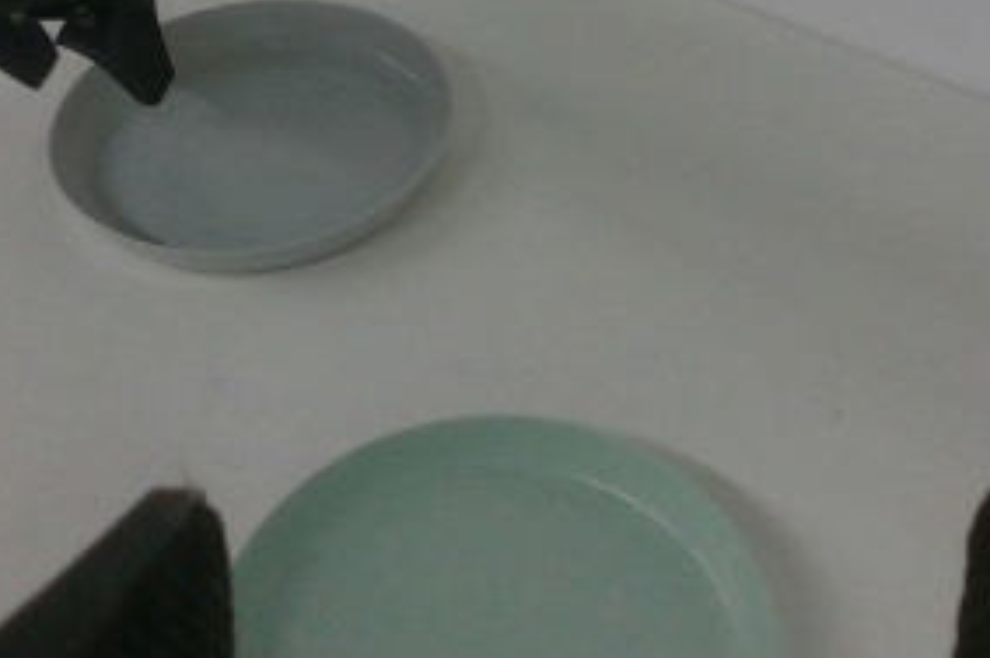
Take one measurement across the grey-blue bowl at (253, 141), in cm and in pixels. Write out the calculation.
Physical span ≈ 18.1 cm
Edges: (50, 138), (446, 138)
Span in pixels = 446 - 50 = 396 px
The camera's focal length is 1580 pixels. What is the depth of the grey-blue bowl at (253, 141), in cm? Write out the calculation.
Distance from the camera = focal length · physical span / span in pixels = 1580 · 18.1 / 396 = 72.2 cm
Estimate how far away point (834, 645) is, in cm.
52.1
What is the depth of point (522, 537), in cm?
55.3
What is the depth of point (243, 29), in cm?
78.7
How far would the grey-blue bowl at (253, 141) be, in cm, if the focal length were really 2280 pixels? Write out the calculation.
Distance from the camera = focal length · physical span / span in pixels = 2280 · 18.1 / 396 = 104.2 cm
